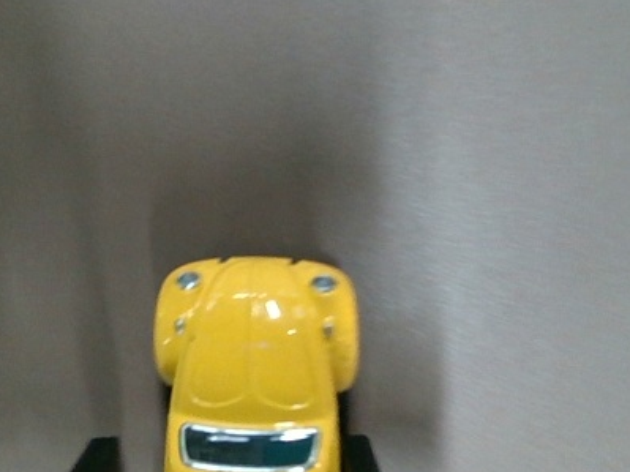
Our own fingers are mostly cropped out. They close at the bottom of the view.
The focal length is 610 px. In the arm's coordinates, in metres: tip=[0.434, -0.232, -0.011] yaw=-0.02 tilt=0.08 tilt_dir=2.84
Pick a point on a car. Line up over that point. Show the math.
Car: pixel (255, 450)
Going straight down, the gripper lands at: (230, 461)
Error right in the picture: about 0.011 m
Error up in the picture: about 0.022 m
Picture right, in the arm's axes = (cos(yaw), sin(yaw)) = (cos(-0.02), sin(-0.02)) = (1.000, -0.020)
Picture up, in the arm's axes = (-sin(yaw), cos(yaw)) = (0.020, 1.000)
Move = error right * picture right + error up * picture up = 0.011 * (1.000, -0.020) + 0.022 * (0.020, 1.000) = (0.011, 0.022) m
Target = tip + move = (0.434, -0.232) + (0.011, 0.022) = (0.445, -0.210) m
Length of the move = sqrt(0.011^2 + 0.022^2) = 0.025 m
Already lined up (within 0.02 m)? 0.025 >= 0.02, so no
